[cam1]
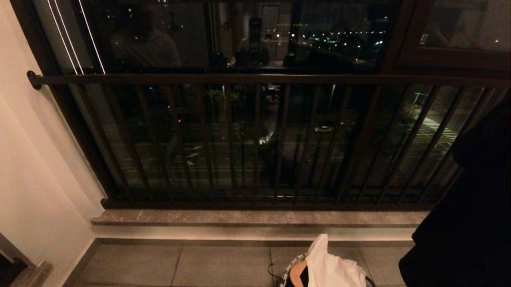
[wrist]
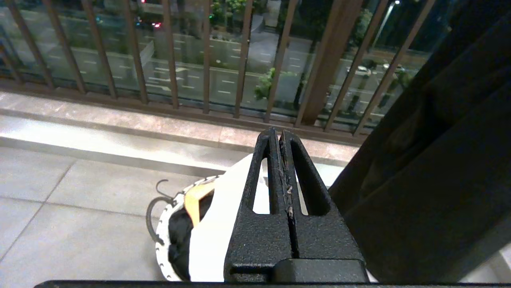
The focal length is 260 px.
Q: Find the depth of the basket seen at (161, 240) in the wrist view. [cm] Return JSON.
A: {"estimate_cm": 69.9}
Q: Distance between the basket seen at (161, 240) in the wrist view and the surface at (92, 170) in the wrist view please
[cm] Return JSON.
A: {"estimate_cm": 68.5}
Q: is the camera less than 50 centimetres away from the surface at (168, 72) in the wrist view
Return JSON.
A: {"estimate": false}
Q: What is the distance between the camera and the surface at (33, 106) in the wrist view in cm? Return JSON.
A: {"estimate_cm": 101.8}
